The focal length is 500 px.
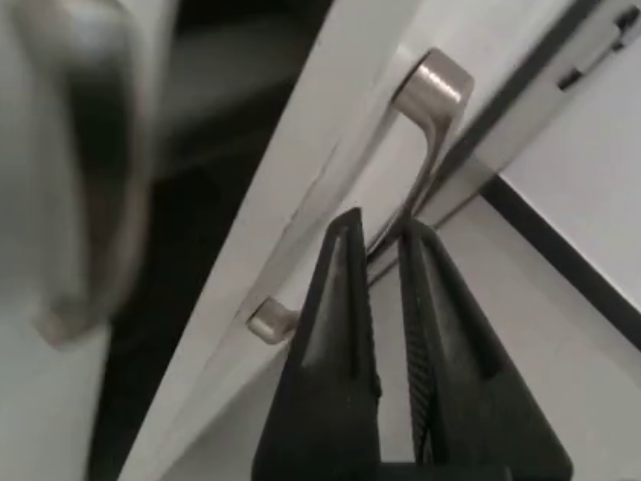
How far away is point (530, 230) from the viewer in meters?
1.328

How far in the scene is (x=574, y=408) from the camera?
1.089m

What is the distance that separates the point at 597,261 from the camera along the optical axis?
1.229 meters

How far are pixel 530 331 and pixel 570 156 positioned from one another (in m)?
0.444

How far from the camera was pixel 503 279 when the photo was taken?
1.253 metres

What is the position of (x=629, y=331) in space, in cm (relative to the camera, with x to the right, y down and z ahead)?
(68.9, 20.2, 106.2)

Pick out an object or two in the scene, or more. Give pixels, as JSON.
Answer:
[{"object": "handle bar", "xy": [437, 89]}]

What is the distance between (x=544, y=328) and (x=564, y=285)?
0.138m

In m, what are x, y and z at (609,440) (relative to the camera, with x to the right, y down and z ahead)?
(0.633, 0.438, 1.038)

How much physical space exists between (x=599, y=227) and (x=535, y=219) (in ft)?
0.515

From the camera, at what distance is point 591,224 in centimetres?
122.7

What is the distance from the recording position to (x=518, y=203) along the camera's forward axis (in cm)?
132.0

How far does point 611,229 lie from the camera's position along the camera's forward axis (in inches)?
47.21

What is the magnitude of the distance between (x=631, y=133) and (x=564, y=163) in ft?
0.533

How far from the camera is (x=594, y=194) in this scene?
3.924 feet
